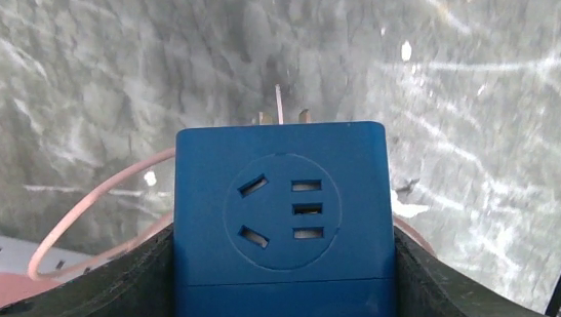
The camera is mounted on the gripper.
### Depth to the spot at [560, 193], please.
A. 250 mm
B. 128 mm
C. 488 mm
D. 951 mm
A

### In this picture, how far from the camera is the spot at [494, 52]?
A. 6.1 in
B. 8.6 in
B

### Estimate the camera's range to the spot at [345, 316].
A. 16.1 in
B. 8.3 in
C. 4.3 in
C

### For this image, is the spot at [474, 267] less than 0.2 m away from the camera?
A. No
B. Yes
A

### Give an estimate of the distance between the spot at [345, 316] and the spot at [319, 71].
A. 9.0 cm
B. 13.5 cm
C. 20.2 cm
B

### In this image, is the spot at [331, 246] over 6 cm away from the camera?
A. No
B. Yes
B

